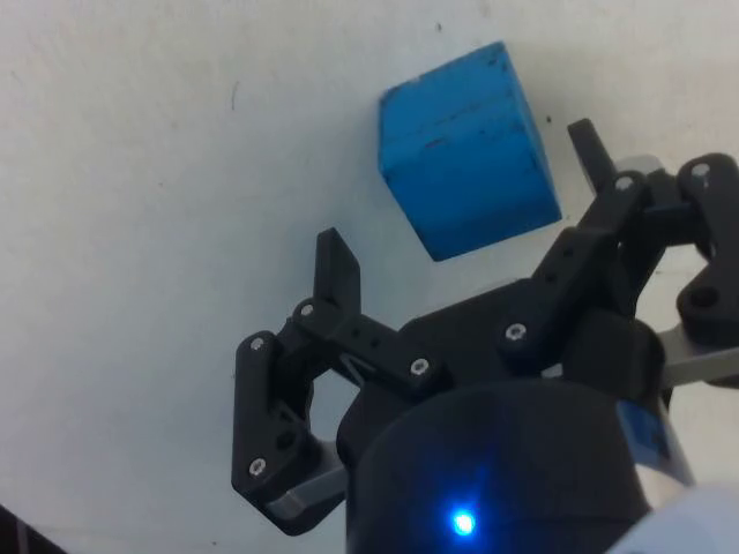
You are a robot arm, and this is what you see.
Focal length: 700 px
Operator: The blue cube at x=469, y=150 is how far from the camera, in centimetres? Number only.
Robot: 23
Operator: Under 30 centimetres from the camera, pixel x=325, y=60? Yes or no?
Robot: yes
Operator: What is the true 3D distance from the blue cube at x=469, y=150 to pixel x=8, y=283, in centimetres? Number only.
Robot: 24
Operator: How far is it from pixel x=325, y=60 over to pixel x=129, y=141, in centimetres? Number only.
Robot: 9
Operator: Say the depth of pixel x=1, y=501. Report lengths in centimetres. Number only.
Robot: 50
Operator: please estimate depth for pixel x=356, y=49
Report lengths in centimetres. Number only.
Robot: 26
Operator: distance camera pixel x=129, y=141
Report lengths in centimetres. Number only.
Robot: 29
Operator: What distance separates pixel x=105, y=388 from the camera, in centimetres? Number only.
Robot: 40
